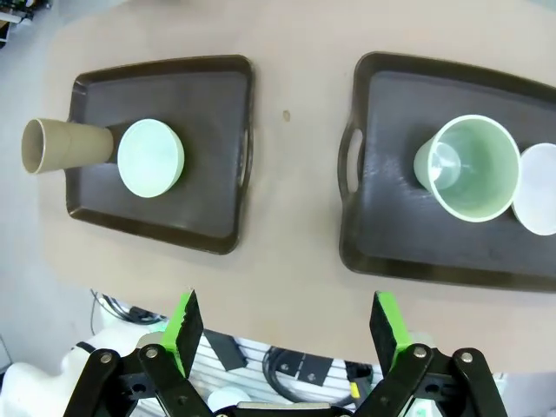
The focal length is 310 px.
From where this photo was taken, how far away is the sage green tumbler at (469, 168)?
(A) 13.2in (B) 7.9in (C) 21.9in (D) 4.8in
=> (A)
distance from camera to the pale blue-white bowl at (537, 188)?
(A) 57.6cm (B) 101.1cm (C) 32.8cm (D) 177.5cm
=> (C)
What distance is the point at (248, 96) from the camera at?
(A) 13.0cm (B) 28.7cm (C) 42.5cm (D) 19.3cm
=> (C)
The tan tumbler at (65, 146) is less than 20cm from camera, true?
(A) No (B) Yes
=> (A)
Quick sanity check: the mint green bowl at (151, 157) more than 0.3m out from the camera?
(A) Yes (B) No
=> (A)
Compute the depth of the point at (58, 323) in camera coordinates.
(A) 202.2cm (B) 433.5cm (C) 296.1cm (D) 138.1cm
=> (A)
